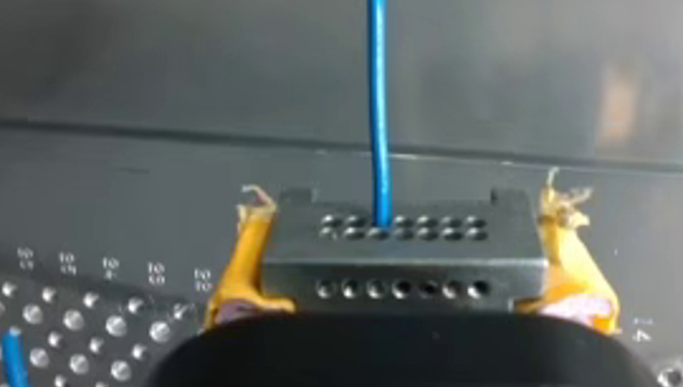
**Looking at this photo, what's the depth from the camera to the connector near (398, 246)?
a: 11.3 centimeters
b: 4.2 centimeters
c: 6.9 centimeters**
a

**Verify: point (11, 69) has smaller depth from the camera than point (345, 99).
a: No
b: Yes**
a

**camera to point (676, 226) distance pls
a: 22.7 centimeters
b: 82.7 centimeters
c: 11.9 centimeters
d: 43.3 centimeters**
a

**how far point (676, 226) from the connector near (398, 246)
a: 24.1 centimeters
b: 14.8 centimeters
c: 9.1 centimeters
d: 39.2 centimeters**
b

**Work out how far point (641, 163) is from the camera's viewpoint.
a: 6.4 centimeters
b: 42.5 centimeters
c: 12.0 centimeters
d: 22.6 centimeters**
d

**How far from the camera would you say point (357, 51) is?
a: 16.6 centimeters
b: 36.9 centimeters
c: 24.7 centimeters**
c

